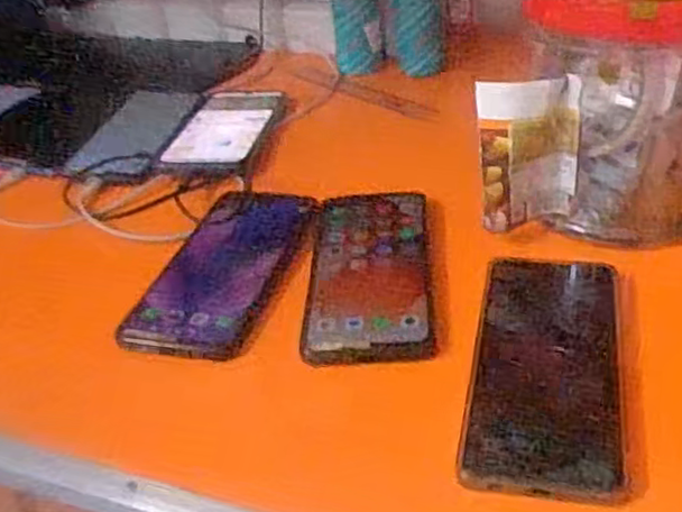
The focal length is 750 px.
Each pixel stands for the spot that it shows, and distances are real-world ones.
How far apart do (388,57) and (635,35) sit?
0.397 meters

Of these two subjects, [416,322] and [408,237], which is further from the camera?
[408,237]

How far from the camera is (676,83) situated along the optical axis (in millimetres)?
432

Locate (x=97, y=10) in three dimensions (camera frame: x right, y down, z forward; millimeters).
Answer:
(-327, -329, 1027)

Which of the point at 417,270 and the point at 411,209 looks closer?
the point at 417,270

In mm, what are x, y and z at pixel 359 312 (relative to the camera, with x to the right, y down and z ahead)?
(11, 34, 450)

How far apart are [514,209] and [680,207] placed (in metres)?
0.107

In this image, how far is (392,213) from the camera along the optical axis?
1.745 feet

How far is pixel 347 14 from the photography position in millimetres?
766

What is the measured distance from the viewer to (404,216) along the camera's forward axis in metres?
0.529

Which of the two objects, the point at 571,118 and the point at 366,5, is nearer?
the point at 571,118

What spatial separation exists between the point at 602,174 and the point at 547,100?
0.218 feet

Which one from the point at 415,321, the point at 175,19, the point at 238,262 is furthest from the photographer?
the point at 175,19

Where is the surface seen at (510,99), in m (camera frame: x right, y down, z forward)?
(0.105, -0.097, 0.458)

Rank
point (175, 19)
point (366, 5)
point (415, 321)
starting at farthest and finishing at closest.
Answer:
point (175, 19) > point (366, 5) > point (415, 321)

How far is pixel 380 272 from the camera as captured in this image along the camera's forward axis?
483 mm

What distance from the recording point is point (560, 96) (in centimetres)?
45.4

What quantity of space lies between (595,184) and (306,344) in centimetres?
21.8

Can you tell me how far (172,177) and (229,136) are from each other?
8.0 centimetres

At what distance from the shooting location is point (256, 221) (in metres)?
0.541

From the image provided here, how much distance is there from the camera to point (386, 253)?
499 mm

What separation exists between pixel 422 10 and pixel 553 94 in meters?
0.365

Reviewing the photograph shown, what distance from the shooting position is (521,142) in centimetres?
46.5
